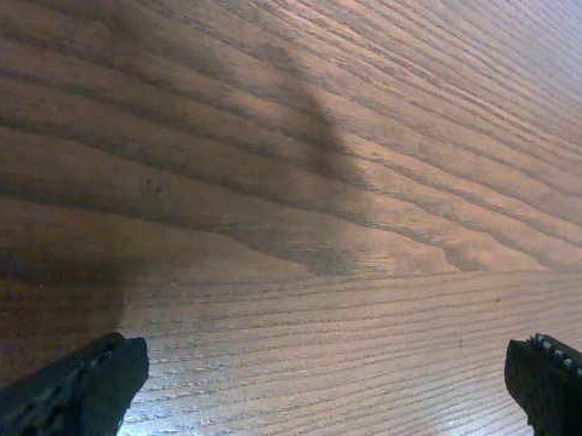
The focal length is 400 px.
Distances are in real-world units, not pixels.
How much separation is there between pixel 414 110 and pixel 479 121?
0.054 m

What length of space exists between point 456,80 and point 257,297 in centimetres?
15.0

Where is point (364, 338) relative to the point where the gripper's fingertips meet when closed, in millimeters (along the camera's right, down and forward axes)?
(22, 15, 63)

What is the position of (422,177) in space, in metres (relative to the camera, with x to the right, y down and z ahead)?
(0.062, -0.019, 0.180)

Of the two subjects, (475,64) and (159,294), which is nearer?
(159,294)

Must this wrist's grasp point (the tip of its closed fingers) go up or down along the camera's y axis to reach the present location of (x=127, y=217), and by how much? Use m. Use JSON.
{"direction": "up", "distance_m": 0.034}

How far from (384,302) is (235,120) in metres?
0.095

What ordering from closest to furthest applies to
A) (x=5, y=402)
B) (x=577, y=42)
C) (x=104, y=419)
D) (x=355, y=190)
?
(x=5, y=402) < (x=104, y=419) < (x=355, y=190) < (x=577, y=42)

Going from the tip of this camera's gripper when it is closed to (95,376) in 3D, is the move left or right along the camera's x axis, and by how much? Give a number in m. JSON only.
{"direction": "left", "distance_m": 0.047}

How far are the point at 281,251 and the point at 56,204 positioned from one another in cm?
6.8

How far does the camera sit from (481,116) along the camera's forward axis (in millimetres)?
206

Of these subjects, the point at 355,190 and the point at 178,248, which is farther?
the point at 355,190

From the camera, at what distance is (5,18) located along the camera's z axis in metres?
0.102

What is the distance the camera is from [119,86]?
4.49 inches

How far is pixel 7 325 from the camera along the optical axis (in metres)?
0.100

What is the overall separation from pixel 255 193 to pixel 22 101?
6.6 cm

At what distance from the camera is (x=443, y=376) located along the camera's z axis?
0.184 metres

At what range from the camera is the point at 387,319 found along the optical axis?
165mm

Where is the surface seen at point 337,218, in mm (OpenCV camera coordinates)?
(18, 0, 153)

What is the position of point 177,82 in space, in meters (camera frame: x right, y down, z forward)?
(-0.034, -0.041, 0.122)

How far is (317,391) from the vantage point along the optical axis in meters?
0.146

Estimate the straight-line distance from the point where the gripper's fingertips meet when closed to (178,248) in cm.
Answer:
5.5

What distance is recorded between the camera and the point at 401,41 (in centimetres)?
17.5

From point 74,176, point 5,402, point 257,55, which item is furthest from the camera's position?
point 257,55

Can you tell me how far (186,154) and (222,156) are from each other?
12 millimetres

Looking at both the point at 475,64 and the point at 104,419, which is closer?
the point at 104,419

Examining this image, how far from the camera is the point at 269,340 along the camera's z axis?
0.447 ft
